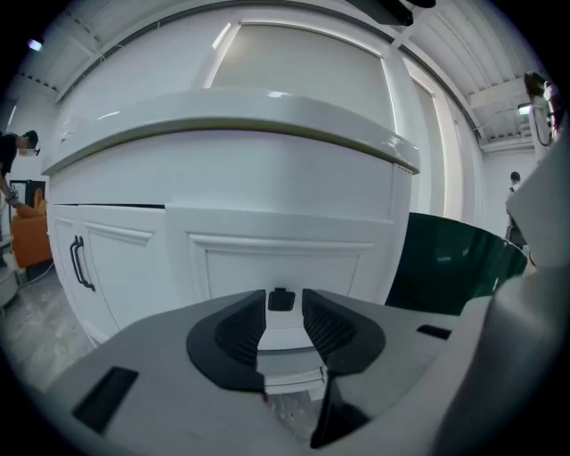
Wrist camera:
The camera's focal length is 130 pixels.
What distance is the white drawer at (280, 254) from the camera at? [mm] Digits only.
150
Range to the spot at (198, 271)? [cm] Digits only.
13.9
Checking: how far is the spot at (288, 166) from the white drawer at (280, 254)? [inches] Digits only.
3.9
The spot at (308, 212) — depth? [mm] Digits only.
148
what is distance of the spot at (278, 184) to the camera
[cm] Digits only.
14.5
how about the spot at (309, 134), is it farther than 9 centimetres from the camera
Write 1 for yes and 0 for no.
1
